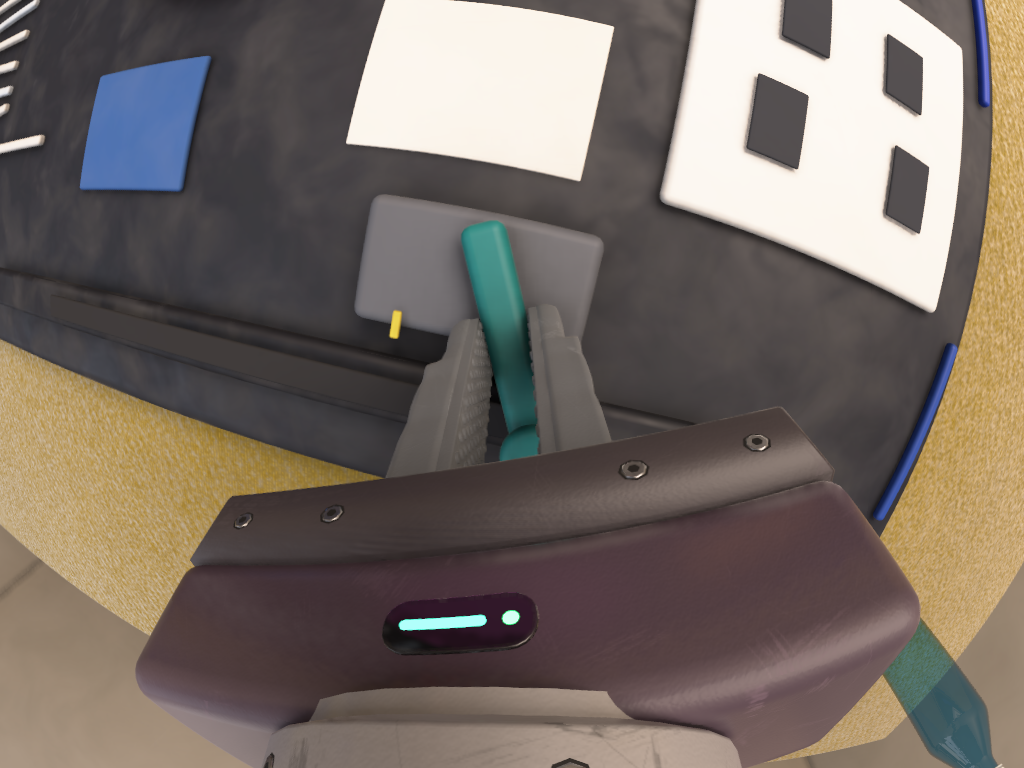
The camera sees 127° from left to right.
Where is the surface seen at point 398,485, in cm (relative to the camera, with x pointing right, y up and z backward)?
(-2.0, -1.8, -7.7)

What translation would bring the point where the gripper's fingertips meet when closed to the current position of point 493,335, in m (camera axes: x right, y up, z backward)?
(-0.006, 0.001, 0.008)

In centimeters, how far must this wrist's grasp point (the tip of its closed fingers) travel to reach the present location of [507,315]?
1.3

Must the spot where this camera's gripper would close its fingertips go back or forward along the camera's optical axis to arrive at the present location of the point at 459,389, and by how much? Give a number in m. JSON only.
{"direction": "back", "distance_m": 0.056}

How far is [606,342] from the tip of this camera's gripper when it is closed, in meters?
0.05

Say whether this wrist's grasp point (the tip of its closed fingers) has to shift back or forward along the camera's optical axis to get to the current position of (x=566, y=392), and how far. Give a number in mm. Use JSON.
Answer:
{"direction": "back", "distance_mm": 71}

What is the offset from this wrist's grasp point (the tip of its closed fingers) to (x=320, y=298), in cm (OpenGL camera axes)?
(-9.3, 2.4, -2.5)

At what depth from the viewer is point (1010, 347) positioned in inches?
8.94

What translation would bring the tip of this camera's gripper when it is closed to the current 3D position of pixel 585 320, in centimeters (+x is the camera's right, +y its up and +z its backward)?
(3.1, 0.9, -0.3)

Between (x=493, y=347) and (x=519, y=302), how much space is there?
0.066ft

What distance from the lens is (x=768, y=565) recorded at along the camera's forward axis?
4.6cm

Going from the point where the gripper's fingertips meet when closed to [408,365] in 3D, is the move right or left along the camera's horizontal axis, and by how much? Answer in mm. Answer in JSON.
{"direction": "left", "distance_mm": 46}

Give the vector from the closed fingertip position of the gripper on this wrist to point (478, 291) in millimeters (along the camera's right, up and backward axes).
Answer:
(-12, 17, 12)

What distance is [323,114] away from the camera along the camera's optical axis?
7.22 inches

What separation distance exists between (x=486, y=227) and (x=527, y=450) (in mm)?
87

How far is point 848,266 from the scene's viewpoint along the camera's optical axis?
0.18m

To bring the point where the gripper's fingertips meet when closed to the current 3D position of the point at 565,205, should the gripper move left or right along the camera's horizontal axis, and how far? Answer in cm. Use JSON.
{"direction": "right", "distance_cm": 2.4}

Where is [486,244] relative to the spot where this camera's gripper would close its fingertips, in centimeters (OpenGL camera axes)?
(-0.9, 3.4, 1.8)

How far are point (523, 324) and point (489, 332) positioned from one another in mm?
13

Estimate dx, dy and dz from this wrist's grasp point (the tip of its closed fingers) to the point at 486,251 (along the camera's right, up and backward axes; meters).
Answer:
(-0.009, 0.032, 0.017)
